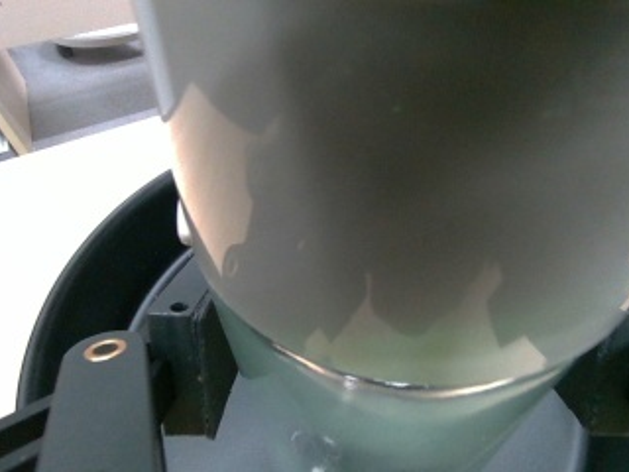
Q: Pixel (103, 238) is further than pixel (156, 319) by how much? Roughly is fine.
A: Pixel (103, 238) is farther by 97 mm.
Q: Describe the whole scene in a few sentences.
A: A smooth, rounded, grey-green container fills most of the view, with shiny reflections and a bright curved line near its lower part. Black gripper parts sit on both sides of it near the bottom, with a curved black object behind on the left. A white surface and a grey floor are visible at the upper left.
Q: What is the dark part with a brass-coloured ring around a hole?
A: Part of the gripper
Q: I need the actual distance from pixel (156, 319) to the point at (79, 286), not the on-screen one. Roughly is fine.
A: About 103 mm.
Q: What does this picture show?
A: It shows a close-up view of a shiny grey-green container between the black parts of a gripper, above a white surface.
Q: Find the depth of the point at (79, 286). Roughly is fine.
A: That's 159 mm.
Q: Say whether pixel (83, 181) is located less than 200 mm from the camera that shot this.
A: No
